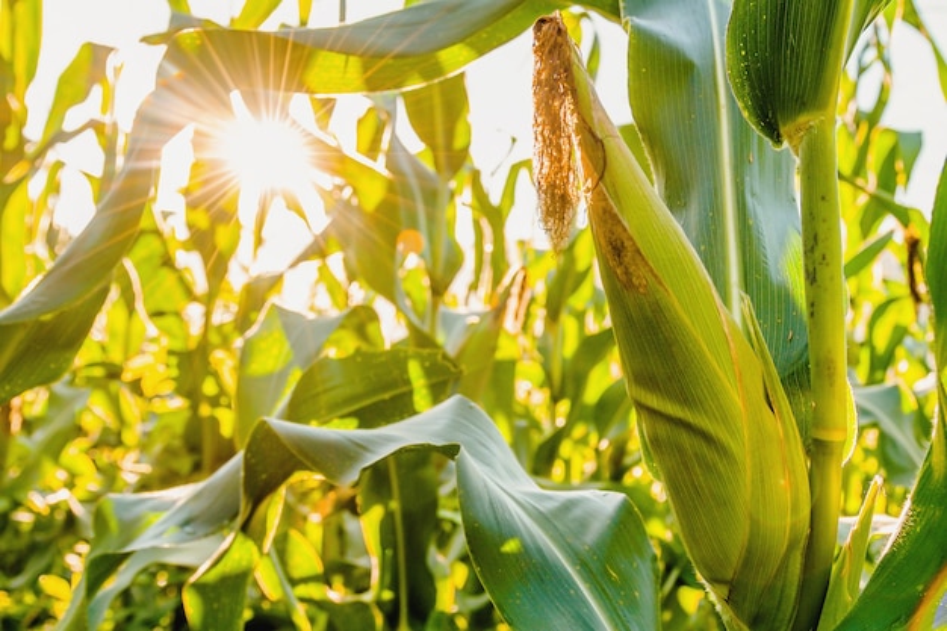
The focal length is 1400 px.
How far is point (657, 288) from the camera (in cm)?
64.7
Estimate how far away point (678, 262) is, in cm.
65.3
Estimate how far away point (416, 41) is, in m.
0.832
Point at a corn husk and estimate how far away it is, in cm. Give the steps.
Pixel: (679, 356)
Edges: (539, 24), (788, 624)
Size in the image = √((788 − 539)² + (624 − 24)²) = 650 px
Actual size ≈ 30.2 cm
Depth = focal length × actual size ÷ size in the image = 1400 × 30.2 ÷ 650 = 65.0 cm
